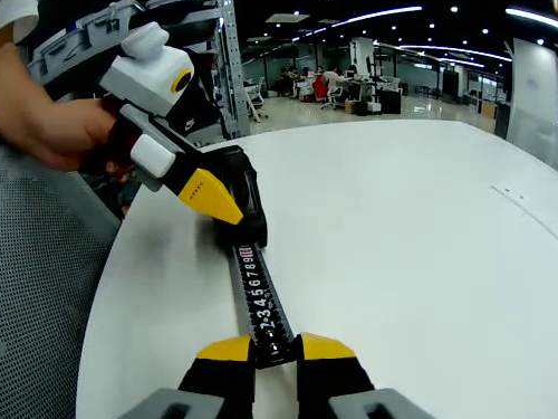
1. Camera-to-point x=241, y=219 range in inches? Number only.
7.7
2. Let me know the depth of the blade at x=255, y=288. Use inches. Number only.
6.0
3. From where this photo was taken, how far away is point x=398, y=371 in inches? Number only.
4.2
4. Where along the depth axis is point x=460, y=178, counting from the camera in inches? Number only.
12.1
